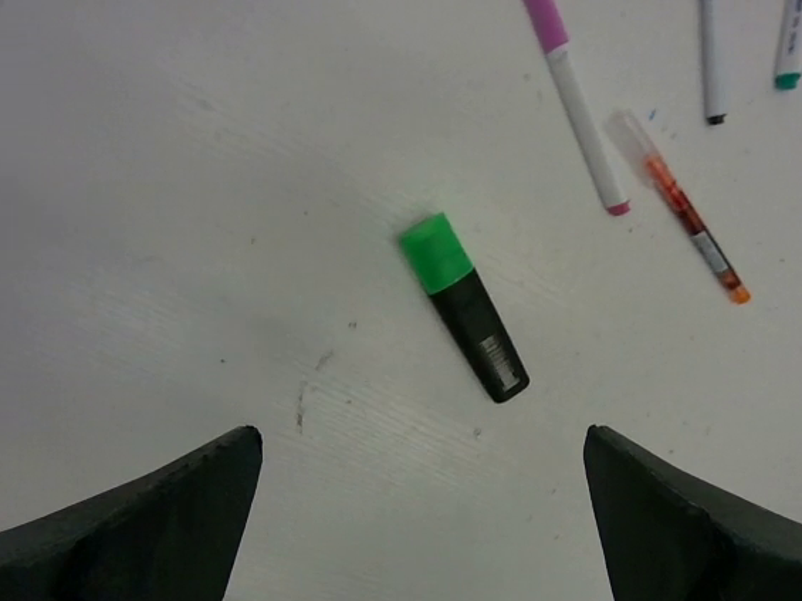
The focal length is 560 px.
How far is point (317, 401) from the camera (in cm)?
28.2
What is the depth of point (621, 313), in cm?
32.4
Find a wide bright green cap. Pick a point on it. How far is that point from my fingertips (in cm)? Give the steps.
Where the fingertips would meet: pixel (427, 437), depth ≈ 14.8 cm
Wide bright green cap: pixel (436, 255), depth ≈ 27.0 cm
Ahead = object depth - fingertip depth = 27.0 - 14.8 = 12.2 cm
Right of the fingertips ≈ -0.3 cm
Down from the fingertips ≈ -6.8 cm
Distance = √(ahead² + right² + down²) = √(12.2² + (-0.3)² + (-6.8)²) = 14.0 cm
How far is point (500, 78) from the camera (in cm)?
27.7
